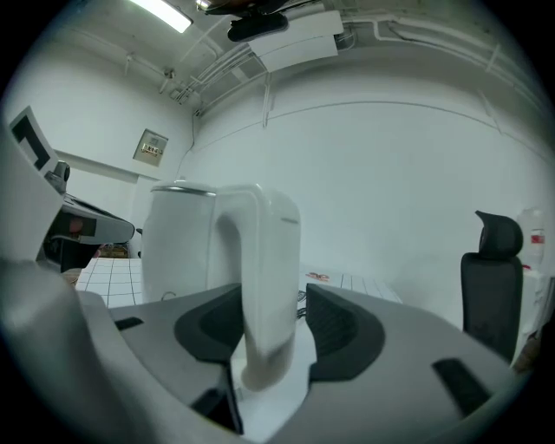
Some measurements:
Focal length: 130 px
Question: Which one is closer to the lens, the spot at pixel (197,124) or the spot at pixel (355,222), in this image?
Answer: The spot at pixel (355,222)

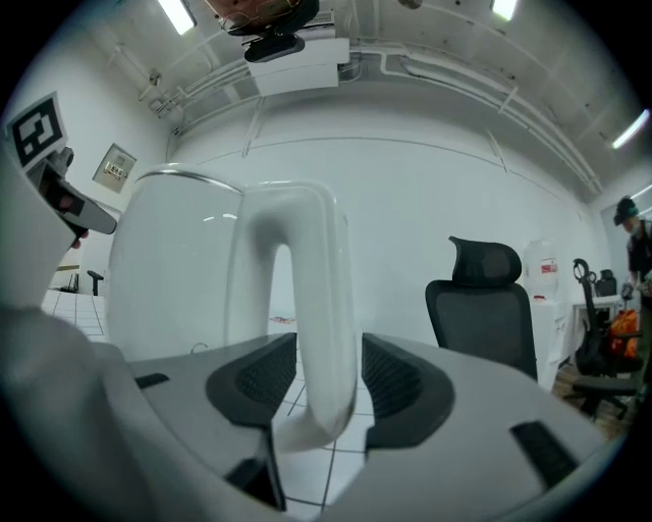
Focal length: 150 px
Question: Which one is closer to the lens, the spot at pixel (398,326) or the spot at pixel (246,145), in this image?
Answer: The spot at pixel (398,326)

